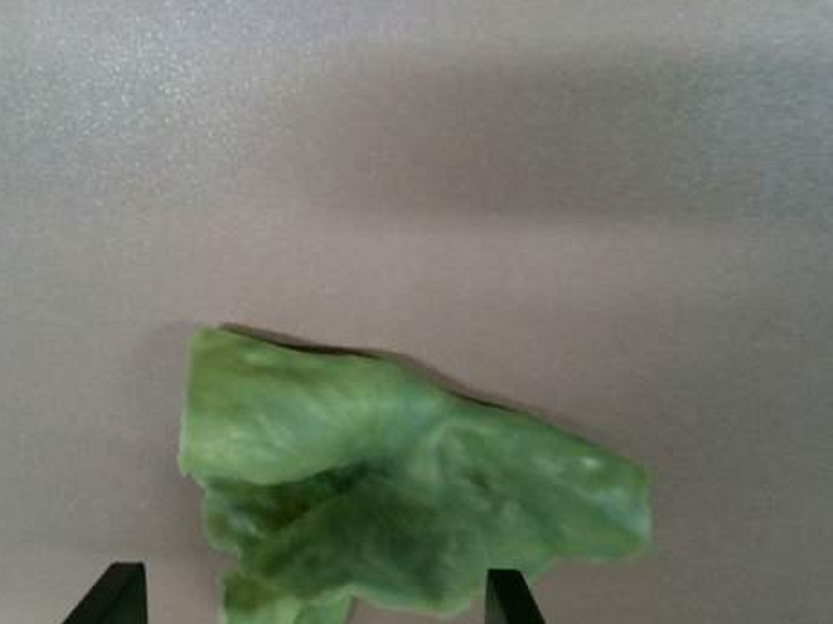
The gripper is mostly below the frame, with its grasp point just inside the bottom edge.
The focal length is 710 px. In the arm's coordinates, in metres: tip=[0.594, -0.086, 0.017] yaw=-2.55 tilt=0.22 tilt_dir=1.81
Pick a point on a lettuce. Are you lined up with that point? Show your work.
Lettuce: at (391, 503)
Going straight down, the gripper lands at: (318, 596)
Error right in the picture ~ 0.017 m
Error up in the picture ~ 0.022 m
Picture right, in the arm's axes = (cos(yaw), sin(yaw)) = (cos(-2.55), sin(-2.55)) = (-0.830, -0.558)
Picture up, in the arm's axes = (-sin(yaw), cos(yaw)) = (0.558, -0.830)
Move = error right * picture right + error up * picture up = 0.017 * (-0.830, -0.558) + 0.022 * (0.558, -0.830) = (-0.002, -0.028) m
Goal = tip + move = (0.594, -0.086) + (-0.002, -0.028) = (0.592, -0.114) m
Length of the move = sqrt((-0.002)**2 + (-0.028)**2) = 0.028 m
Lined up (within 0.02 m)? 0.028 >= 0.02, so no
